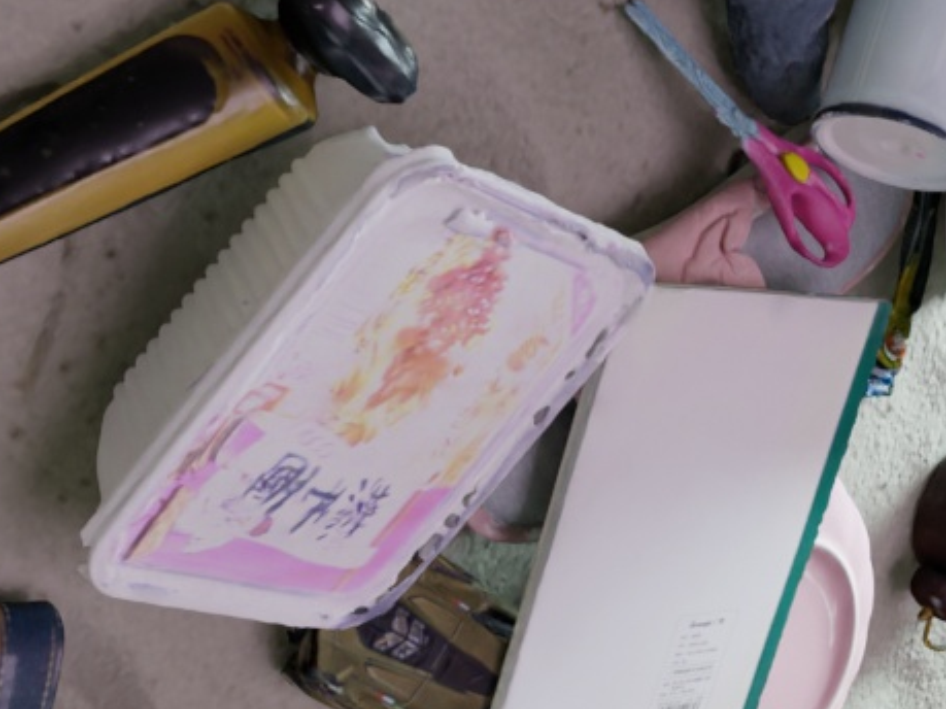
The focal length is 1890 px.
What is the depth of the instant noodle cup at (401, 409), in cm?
60.7
